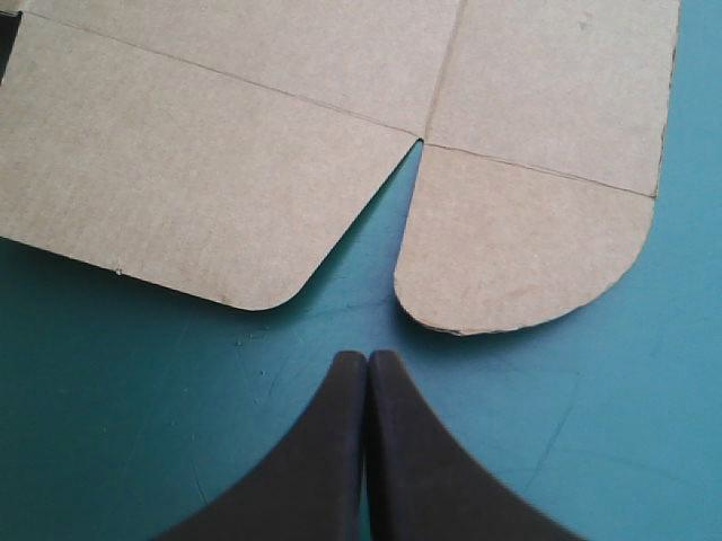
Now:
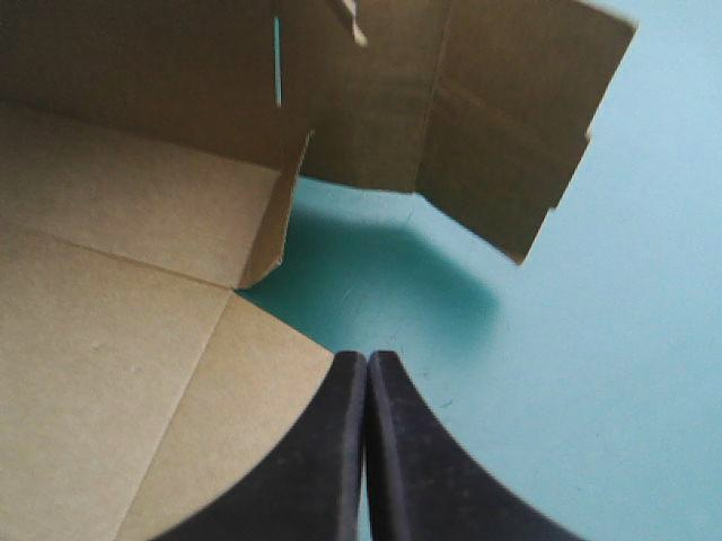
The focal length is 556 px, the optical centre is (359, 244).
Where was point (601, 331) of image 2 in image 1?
out of view
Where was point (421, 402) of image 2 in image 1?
on the gripper
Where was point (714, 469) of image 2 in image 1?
out of view
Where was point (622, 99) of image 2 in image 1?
out of view
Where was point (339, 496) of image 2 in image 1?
on the gripper
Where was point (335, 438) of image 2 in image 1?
on the gripper
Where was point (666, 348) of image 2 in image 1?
out of view
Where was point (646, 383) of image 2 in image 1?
out of view
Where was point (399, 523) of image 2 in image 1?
on the gripper
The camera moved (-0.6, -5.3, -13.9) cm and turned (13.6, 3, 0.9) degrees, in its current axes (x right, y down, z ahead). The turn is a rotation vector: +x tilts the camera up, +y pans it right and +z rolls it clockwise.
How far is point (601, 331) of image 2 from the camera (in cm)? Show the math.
In image 1: out of view, so can't triangulate
Depth: about 39.5 cm
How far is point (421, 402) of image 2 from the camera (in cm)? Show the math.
In image 1: it moves with the camera, so can't triangulate
Depth: about 9.5 cm
